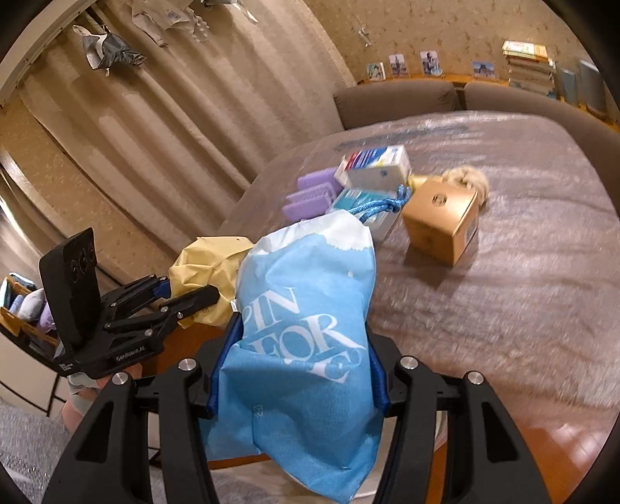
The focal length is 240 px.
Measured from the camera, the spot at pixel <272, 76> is 1191 millimeters away.
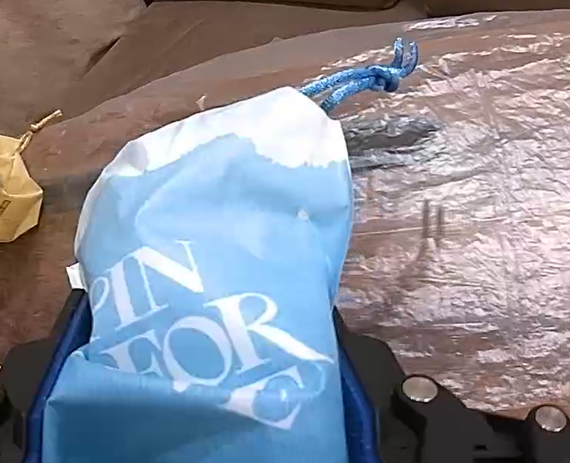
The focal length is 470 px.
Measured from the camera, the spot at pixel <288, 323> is 86 millimeters away.
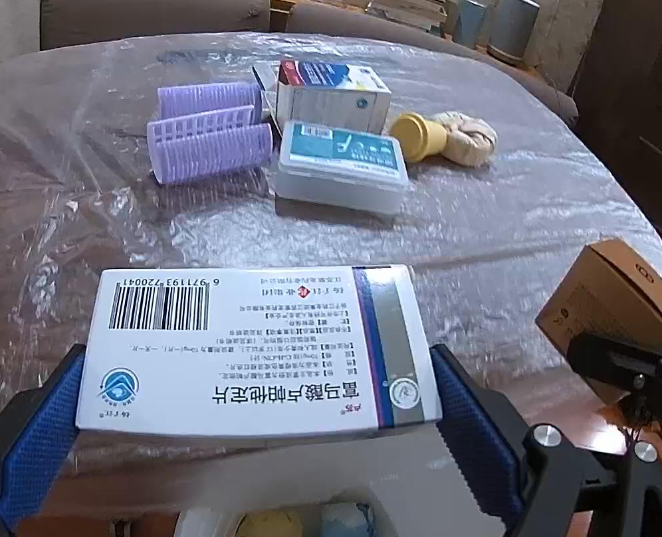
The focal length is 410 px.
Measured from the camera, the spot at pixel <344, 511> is 441 millimeters away.
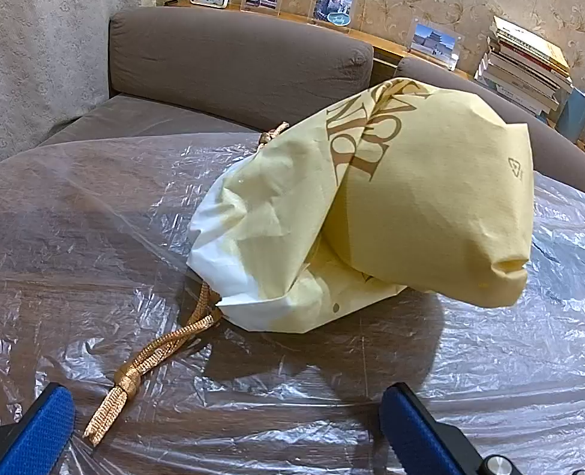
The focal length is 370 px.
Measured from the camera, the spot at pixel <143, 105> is 1192 millimeters away.
